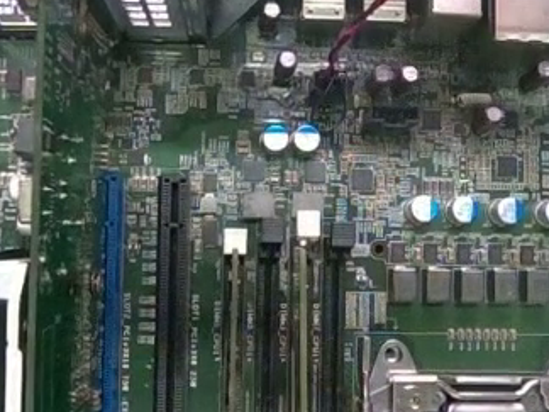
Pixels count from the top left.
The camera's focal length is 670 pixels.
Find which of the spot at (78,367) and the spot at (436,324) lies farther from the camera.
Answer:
the spot at (436,324)
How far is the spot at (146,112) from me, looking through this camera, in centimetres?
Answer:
20.8 centimetres
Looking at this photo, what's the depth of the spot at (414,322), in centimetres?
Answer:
20.9 centimetres
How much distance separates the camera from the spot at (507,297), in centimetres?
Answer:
20.5 centimetres
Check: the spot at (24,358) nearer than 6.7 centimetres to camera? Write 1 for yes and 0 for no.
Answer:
0
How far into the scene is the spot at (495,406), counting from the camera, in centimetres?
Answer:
20.3 centimetres
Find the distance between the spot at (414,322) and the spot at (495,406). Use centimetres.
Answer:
3.4 centimetres
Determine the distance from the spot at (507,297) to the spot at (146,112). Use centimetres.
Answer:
12.4 centimetres
